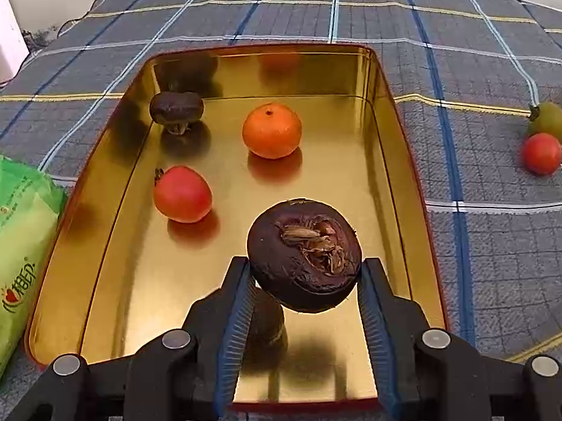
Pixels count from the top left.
Prompt: Determine whether the red tomato-like fruit near x=182, y=195 is down or up from the green round fruit near x=547, y=118 in the image.
Response: Down.

Prompt: So if the wrinkled dark-brown fruit near x=304, y=249 were to go to where the red tomato-like fruit near x=182, y=195 is, what's that move in the camera's left/right, up/down and forward/back?
Response: Left 6.8 centimeters / up 1.0 centimeters / forward 9.1 centimeters.

Prompt: Looking at the green round fruit near x=547, y=118, would the wrinkled dark-brown fruit near x=304, y=249 have to come closer to the camera or go farther from it to end up there?
Response: Farther.

Prompt: Looking at this image, is the green round fruit near x=547, y=118 placed to the right or the left of the red tomato-like fruit near x=182, y=195?
Response: Right.

Prompt: Is a gripper opening of 2 centimeters wide enough to fit around the red tomato-like fruit near x=182, y=195?
Response: No.

Prompt: Is the wrinkled dark-brown fruit near x=304, y=249 skinnier than 8.9 centimeters?
Response: Yes.

